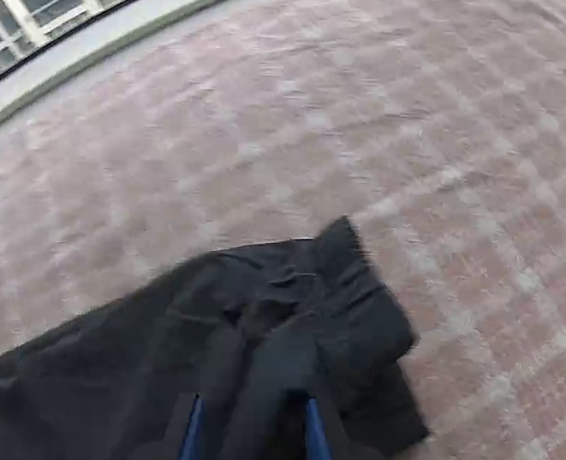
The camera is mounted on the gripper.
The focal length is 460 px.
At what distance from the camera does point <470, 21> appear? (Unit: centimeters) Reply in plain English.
Measured from the camera, point <470, 21> is 31.1 cm away.
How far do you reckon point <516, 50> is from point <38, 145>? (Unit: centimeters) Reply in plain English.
Point <38, 145> lies at a distance from point <516, 50> of about 37.1 cm.
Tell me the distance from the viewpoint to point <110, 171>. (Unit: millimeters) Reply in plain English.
Point <110, 171> is at a depth of 294 mm.
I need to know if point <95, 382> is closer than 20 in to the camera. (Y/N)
Y.
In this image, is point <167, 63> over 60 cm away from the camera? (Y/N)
N.
